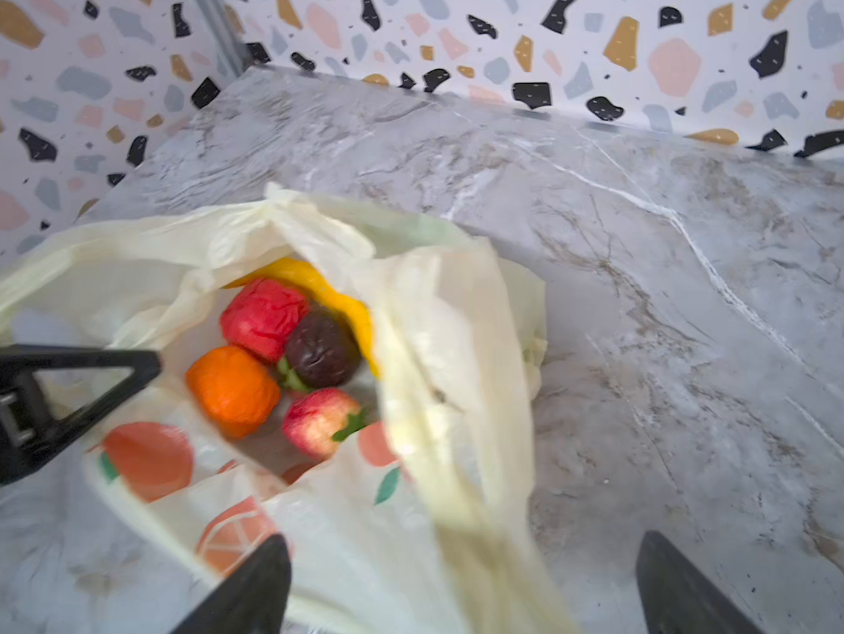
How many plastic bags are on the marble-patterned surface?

Just one.

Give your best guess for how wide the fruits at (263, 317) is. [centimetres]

5.4 cm

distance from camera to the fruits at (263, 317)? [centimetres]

34.1 cm

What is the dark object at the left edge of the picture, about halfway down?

It is a black, angular piece with an open triangular frame, probably part of a gripper.

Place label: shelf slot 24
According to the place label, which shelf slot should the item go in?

It should go in shelf slot 24.

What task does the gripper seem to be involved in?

It seems to be handling a bag of produce, either packing or unpacking it.

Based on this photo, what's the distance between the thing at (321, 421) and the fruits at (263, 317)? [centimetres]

10.0 cm

